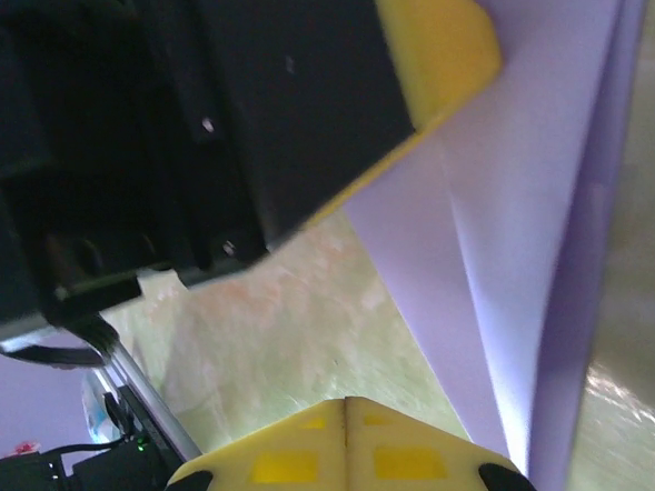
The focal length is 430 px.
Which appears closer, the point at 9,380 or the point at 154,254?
the point at 154,254

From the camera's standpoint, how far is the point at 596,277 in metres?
0.095

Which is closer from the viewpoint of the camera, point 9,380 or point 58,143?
point 58,143

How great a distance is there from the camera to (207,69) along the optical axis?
84 mm

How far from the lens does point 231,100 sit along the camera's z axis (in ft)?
0.267

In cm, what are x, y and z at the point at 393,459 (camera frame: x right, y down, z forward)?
(1.1, 3.5, 7.1)

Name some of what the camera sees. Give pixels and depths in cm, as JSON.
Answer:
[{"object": "paper", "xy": [534, 260], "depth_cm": 10.5}]

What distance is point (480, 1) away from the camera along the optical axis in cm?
10.5

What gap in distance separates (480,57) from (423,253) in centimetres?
5.7

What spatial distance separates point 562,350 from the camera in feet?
0.337

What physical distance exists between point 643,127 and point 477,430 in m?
0.091

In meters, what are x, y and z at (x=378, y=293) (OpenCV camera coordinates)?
(0.018, 0.017, 0.148)

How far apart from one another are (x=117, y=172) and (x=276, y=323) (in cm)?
13.8

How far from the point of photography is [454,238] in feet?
0.399

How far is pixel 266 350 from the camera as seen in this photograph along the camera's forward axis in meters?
0.216

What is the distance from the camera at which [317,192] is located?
0.269 feet

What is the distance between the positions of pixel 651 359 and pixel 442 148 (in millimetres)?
70
